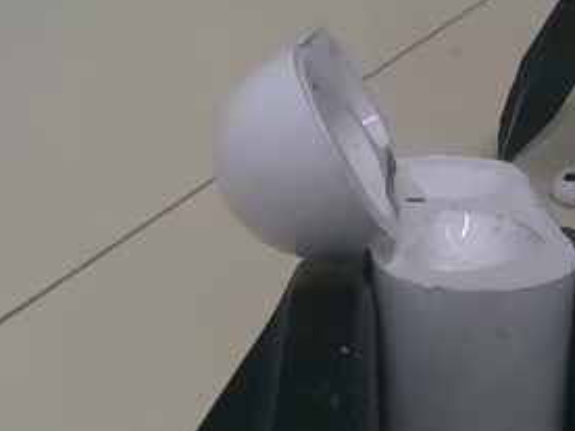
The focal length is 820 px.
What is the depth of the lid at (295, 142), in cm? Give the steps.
True size ≈ 2.1 cm
Opposite edges: (250, 75), (366, 248)
Size in pixels = sqrt((366 - 250)^2 + (248 - 75)^2) = 208 px
Depth = focal length * true size / size in pixels = 820 * 2.1 / 208 = 8.3 cm
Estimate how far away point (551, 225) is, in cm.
8.6
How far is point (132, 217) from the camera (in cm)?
30.3
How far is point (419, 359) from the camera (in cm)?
7.8
